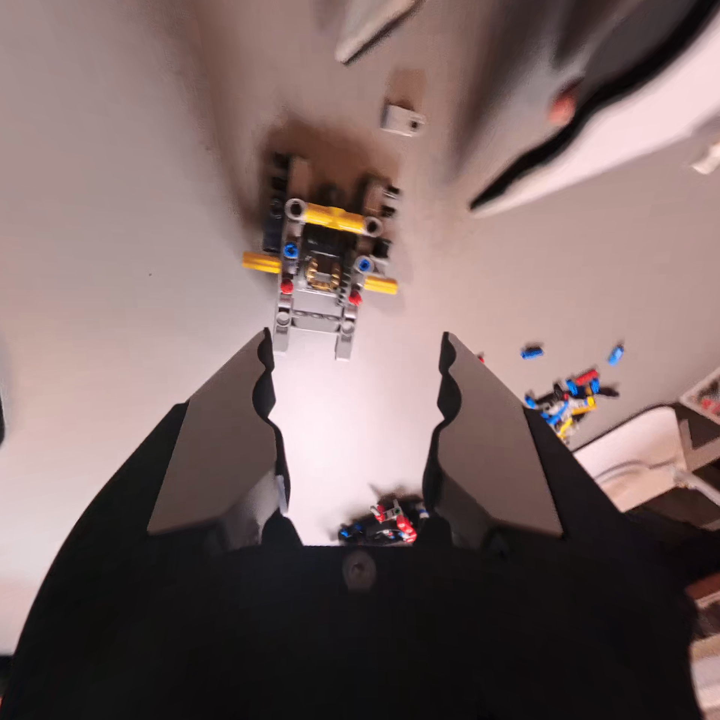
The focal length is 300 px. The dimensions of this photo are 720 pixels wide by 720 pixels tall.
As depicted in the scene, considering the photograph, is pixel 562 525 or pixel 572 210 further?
pixel 572 210

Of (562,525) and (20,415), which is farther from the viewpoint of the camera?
(20,415)

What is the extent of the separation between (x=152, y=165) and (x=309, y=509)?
0.27 metres

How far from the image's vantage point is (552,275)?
0.606 feet

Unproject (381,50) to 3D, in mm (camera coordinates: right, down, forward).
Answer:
(8, -116, 113)

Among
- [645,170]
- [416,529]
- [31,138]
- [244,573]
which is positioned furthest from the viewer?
[416,529]

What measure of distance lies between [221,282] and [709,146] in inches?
10.25

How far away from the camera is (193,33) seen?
102 mm

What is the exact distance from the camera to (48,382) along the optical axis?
164 millimetres

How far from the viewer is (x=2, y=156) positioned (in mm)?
111

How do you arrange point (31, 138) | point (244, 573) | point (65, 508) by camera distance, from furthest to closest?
1. point (65, 508)
2. point (31, 138)
3. point (244, 573)

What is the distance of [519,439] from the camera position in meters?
0.08

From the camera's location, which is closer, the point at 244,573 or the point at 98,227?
the point at 244,573

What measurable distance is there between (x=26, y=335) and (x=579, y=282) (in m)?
0.31

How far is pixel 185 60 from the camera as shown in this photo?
0.10 metres

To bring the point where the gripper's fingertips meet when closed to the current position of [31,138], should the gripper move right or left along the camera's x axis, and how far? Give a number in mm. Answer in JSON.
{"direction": "left", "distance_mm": 119}

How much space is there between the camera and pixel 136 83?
4.19 inches

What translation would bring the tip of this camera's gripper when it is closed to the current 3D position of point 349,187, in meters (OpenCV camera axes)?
(-0.005, -0.064, -0.015)

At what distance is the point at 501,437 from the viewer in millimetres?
79

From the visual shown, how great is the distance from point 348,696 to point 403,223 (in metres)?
0.16

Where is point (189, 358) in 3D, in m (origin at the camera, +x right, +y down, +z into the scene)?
(-0.097, -0.001, 0.172)

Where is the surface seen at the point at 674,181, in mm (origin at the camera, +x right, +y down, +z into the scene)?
(170, -97, 164)

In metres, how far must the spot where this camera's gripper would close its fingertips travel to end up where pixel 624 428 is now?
0.31

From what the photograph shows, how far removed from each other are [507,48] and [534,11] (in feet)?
0.04

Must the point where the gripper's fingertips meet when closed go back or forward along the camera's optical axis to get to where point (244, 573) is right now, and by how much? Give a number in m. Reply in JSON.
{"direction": "back", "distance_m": 0.104}

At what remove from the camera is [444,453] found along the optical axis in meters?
0.07

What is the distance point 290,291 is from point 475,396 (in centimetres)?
9.5
